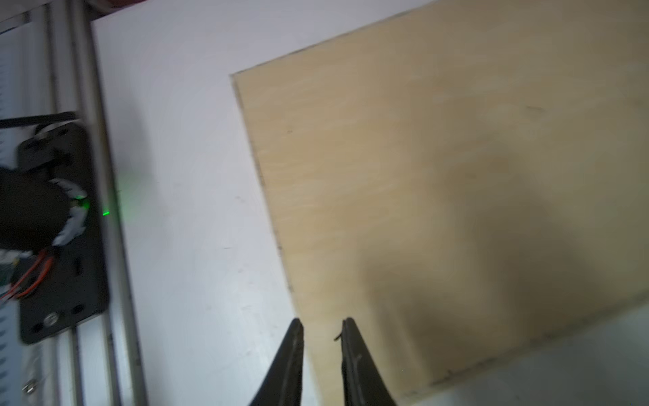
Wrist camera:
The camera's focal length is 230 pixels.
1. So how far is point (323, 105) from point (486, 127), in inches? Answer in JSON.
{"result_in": 5.8}
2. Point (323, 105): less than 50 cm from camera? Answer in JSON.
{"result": true}
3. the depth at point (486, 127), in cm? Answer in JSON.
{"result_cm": 20.2}
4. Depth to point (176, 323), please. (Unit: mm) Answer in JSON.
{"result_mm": 198}
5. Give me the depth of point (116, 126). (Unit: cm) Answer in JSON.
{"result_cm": 25.5}
